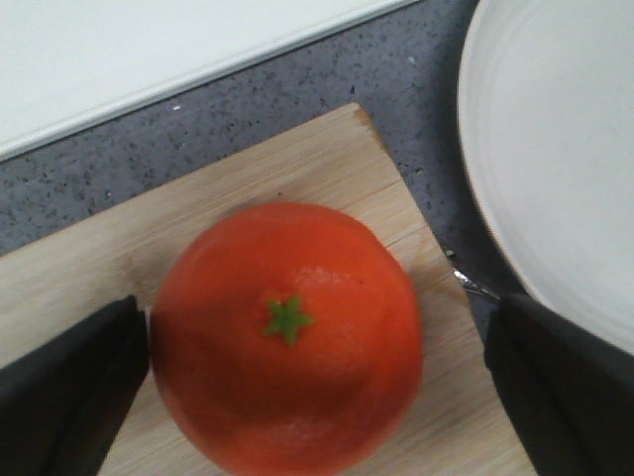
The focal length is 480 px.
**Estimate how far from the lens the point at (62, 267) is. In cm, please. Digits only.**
15.3

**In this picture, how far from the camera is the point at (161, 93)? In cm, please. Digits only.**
17.1

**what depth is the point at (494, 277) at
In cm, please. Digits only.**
18.3

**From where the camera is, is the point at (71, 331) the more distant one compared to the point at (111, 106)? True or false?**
False

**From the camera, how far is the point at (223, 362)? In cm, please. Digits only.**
10.0

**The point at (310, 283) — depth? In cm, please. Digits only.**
10.4

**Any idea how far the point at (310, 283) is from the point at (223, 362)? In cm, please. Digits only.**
2.4

